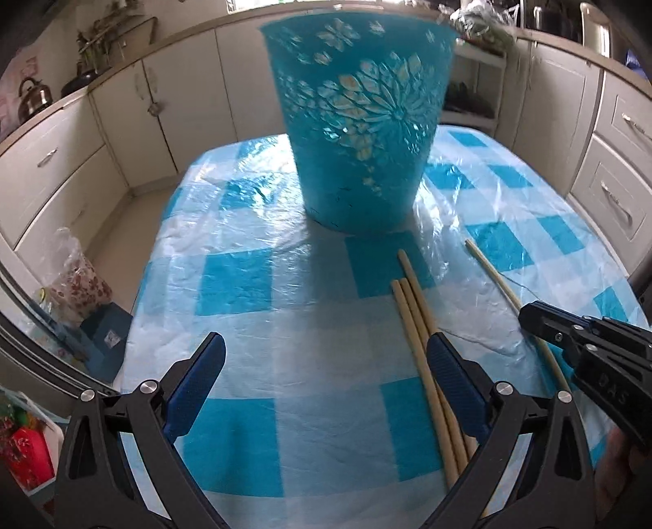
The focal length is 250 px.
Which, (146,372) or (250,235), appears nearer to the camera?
(146,372)

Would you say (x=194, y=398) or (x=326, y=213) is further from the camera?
(x=326, y=213)

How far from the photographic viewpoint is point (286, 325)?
14.9 centimetres

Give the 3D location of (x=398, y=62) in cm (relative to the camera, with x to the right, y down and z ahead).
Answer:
(3.7, -10.2, 9.2)

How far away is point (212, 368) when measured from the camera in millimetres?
95

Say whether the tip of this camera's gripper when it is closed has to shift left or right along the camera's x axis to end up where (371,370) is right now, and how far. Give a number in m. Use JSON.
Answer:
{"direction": "right", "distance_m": 0.026}

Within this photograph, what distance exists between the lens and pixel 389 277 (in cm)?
16.9

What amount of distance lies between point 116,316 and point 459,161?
39.80 inches

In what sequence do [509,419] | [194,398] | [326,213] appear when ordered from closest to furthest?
1. [509,419]
2. [194,398]
3. [326,213]

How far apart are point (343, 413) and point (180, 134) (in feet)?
4.196

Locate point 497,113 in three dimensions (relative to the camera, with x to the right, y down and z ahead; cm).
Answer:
(71.5, -62.6, 71.0)

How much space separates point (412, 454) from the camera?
0.093 metres

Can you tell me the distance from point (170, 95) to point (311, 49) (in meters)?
1.156

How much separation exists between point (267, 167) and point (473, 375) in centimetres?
28.4

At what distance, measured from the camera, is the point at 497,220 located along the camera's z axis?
203 millimetres

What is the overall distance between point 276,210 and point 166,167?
1227 mm

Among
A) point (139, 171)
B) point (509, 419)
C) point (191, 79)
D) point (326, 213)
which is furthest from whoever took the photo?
point (139, 171)

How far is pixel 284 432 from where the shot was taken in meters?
0.106

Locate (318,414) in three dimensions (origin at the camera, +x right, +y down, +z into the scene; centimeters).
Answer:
(-0.3, 7.7, 11.3)

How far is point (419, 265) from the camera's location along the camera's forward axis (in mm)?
175

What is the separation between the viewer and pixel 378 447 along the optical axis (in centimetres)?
9.8

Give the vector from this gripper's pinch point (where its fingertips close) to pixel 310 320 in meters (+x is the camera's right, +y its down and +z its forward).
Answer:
(-0.008, 0.000, 0.020)

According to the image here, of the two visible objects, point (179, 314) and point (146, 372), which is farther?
point (179, 314)

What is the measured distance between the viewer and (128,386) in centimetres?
11.3

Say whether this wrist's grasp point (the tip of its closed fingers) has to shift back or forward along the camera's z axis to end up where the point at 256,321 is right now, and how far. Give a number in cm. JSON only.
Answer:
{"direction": "forward", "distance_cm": 2.0}

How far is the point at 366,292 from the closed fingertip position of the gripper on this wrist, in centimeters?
4.5

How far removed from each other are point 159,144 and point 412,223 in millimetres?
1289
